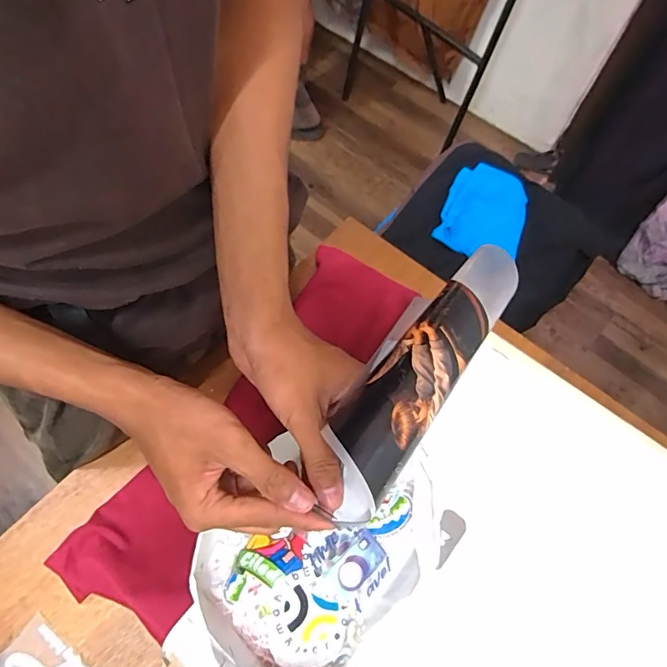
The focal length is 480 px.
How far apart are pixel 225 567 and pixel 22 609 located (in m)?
0.29

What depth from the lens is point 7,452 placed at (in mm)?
1318

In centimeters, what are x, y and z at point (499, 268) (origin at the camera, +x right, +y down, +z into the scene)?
(11.6, -4.6, 33.1)

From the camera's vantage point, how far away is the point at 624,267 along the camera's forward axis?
174.4 centimetres

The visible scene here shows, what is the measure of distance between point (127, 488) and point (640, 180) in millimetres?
1795

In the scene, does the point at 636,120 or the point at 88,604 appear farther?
the point at 636,120

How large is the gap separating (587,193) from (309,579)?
1831 millimetres

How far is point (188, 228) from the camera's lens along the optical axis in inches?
14.09

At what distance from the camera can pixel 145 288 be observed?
34.6 cm

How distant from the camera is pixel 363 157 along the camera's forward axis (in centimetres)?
187.4

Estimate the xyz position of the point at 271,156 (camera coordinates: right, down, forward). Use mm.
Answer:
(-43, -121, 326)

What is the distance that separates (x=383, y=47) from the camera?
2.02 m

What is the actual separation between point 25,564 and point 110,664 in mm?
143

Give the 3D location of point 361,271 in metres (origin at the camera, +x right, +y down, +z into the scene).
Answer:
(0.040, -0.090, 0.687)

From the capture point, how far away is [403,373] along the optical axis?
29.6 centimetres

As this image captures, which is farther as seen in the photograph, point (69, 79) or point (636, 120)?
point (636, 120)

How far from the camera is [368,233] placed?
2.398ft

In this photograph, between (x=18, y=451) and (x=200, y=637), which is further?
(x=18, y=451)

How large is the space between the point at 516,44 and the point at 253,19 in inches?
69.72

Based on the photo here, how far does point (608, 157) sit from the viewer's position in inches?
65.31

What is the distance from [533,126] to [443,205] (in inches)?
44.08

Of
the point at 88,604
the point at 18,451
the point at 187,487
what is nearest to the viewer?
the point at 187,487

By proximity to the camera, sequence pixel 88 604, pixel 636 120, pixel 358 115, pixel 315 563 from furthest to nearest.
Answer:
pixel 358 115, pixel 636 120, pixel 88 604, pixel 315 563
